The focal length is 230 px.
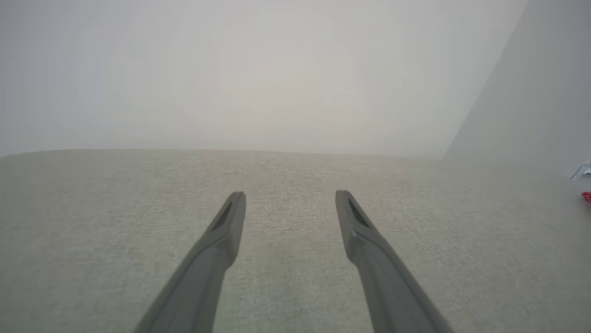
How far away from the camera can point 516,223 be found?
10.16 inches

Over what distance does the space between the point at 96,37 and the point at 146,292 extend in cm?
45.2

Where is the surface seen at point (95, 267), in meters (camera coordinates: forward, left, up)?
(0.154, 0.141, -0.078)

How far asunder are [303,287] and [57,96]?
561 millimetres

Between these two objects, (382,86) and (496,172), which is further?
(382,86)

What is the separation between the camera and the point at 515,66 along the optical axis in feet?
1.869

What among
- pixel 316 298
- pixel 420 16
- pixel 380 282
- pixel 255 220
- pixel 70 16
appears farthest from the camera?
pixel 420 16

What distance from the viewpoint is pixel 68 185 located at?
226mm

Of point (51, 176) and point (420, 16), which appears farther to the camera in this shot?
point (420, 16)

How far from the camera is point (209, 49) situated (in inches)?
16.77

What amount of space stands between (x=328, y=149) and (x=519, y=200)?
1.232ft

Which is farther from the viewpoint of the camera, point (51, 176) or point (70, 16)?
point (70, 16)

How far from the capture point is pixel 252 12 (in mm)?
407

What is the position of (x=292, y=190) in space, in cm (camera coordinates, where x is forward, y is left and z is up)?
(25.5, 0.2, -3.6)

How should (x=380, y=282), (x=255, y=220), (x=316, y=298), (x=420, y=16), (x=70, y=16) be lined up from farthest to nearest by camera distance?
1. (x=420, y=16)
2. (x=70, y=16)
3. (x=255, y=220)
4. (x=316, y=298)
5. (x=380, y=282)

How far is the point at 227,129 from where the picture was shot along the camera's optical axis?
51.2 centimetres

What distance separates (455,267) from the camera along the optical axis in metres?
0.190

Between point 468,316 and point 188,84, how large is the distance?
517 millimetres

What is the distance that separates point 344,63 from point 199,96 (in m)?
0.315

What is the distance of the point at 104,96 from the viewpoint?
0.428 metres

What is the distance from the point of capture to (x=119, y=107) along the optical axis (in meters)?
0.443

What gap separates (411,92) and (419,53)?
91 mm

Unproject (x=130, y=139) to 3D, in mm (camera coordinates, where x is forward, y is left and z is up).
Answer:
(480, 352, 39)
